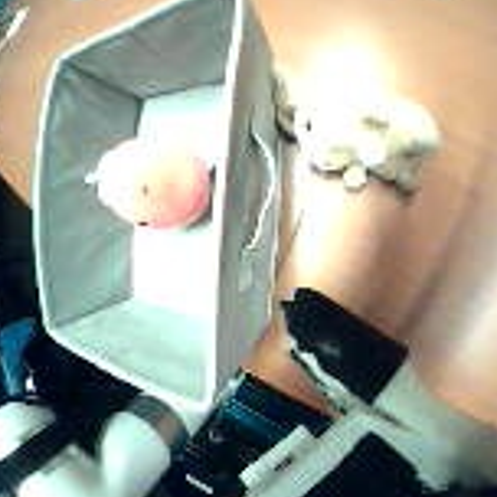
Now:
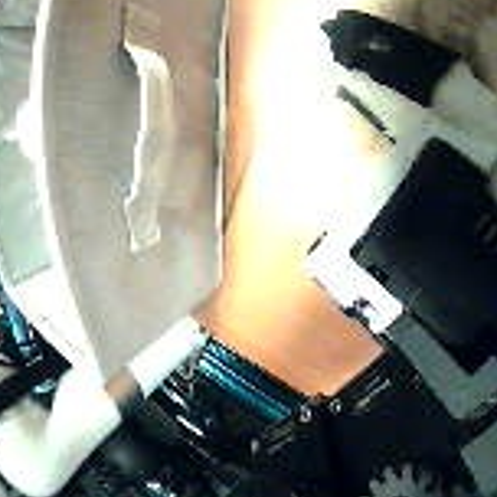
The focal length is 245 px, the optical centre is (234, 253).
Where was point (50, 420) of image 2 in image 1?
[102, 469]
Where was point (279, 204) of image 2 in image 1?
[323, 258]
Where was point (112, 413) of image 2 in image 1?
[166, 460]
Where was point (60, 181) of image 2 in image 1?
[224, 227]
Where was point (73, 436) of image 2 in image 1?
[125, 486]
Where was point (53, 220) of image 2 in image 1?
[218, 256]
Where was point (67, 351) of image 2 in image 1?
[151, 388]
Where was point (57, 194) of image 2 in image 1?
[222, 237]
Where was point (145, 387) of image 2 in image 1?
[190, 433]
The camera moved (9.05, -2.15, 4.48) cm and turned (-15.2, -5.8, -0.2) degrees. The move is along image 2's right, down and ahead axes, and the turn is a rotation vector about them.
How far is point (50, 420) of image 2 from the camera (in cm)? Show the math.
Match in image 1: (102, 469)
Lens distortion: too large to triangulate
Depth by eye ≈ 19.8 cm
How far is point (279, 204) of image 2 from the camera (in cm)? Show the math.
Match in image 1: (323, 258)
Lens distortion: small
Without the rotation = (323, 258) rotated by (15.2, 5.8, 0.2) degrees = (356, 191)
Parallax in x = 356 - 279 = 77 px
Pixels from centre = 356 - 234 = 122 px
Depth = (focal length * move right - pixels from centre * move ahead) / parallax = (245 * 9.05 - 122 * 4.48) / 77 = (2217.25 - 546.56) / 77 = 1670.69 / 77 = 21.7 cm
